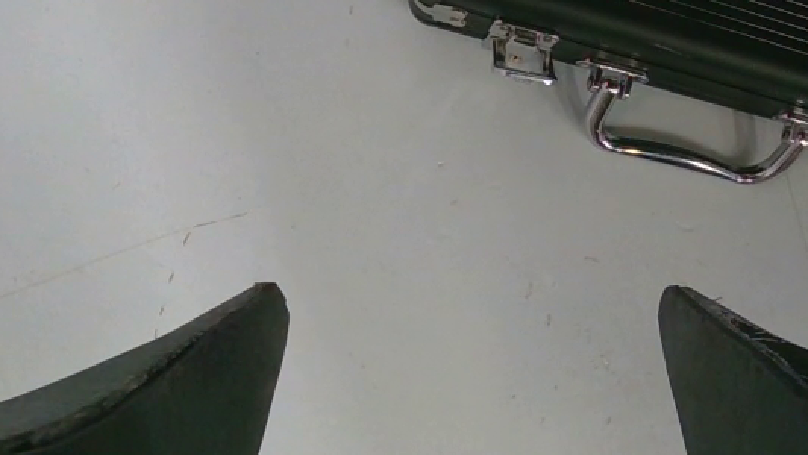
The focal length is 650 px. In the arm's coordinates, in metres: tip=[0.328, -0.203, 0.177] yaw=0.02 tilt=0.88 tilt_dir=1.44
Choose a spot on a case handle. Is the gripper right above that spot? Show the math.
Case handle: pixel (613, 78)
Spot straight below the gripper: (407, 255)
Error right in the image ≈ 0.092 m
Error up in the image ≈ 0.083 m
Image right, in the arm's axes = (cos(yaw), sin(yaw)) = (cos(0.02), sin(0.02)) = (1.000, 0.020)
Image up, in the arm's axes = (-sin(yaw), cos(yaw)) = (-0.020, 1.000)
Move = error right · image right + error up · image up = 0.092 · (1.000, 0.020) + 0.083 · (-0.020, 1.000) = (0.090, 0.085) m
Goal = tip + move = (0.328, -0.203) + (0.090, 0.085) = (0.418, -0.118) m
Length of the move = √(0.090² + 0.085²) = 0.124 m
Lined up (within 0.02 m)? 0.124 ≥ 0.02, so no
